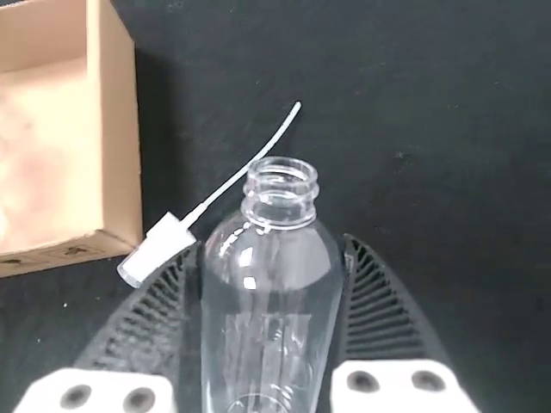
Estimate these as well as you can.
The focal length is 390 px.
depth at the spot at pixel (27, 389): 21.6 centimeters.
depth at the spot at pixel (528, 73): 24.0 centimeters.
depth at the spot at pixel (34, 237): 24.1 centimeters.
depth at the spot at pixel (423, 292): 20.8 centimeters.
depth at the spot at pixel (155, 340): 9.0 centimeters.
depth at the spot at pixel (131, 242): 21.5 centimeters.
